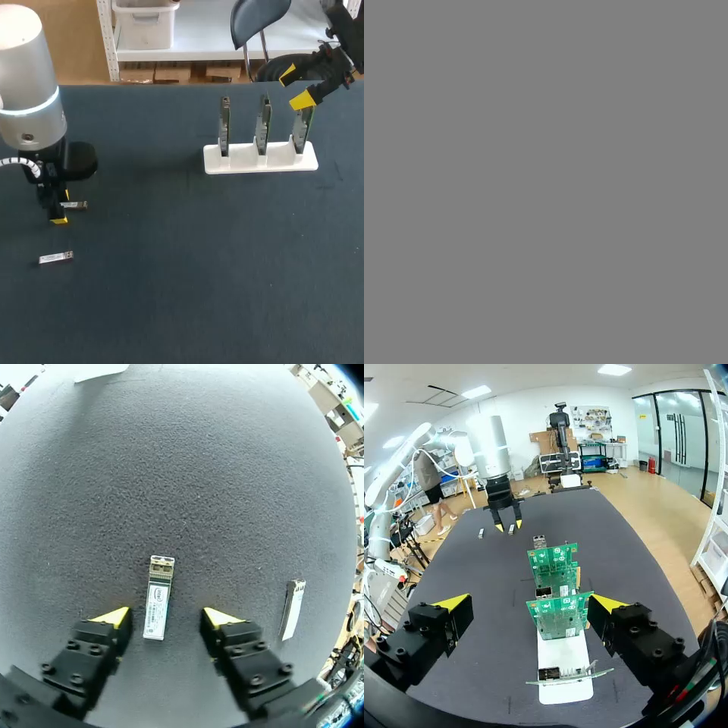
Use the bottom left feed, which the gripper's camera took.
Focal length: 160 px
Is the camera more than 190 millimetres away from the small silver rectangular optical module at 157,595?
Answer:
no
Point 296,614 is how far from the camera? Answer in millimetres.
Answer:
106 millimetres
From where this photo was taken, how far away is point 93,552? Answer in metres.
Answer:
0.093 metres
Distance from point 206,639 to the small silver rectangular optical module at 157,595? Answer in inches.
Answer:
1.7 inches
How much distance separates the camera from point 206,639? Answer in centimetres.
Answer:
8.7 centimetres
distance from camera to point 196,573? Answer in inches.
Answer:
4.0 inches
